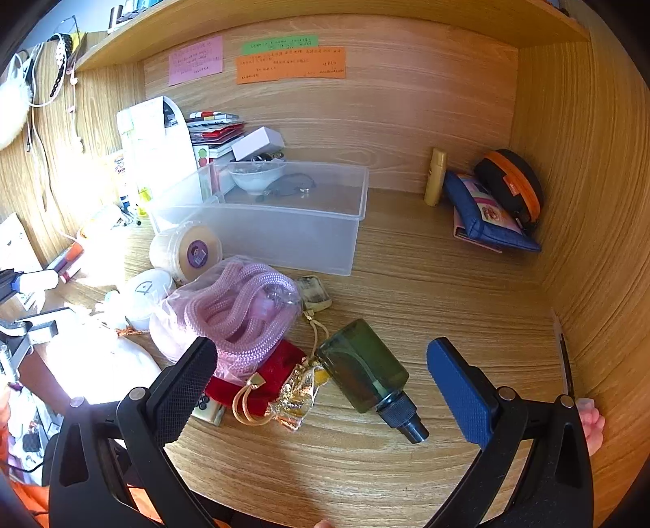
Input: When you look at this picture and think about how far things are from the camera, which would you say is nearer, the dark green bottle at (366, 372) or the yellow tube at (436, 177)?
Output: the dark green bottle
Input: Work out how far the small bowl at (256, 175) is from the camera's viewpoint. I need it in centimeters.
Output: 37.6 centimeters
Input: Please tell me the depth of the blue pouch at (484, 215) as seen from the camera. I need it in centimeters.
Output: 26.8 centimeters
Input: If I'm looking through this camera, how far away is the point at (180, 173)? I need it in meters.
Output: 0.371 meters
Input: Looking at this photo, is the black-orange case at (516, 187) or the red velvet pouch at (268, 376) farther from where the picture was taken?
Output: the black-orange case
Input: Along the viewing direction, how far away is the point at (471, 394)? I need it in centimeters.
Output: 6.3 centimeters
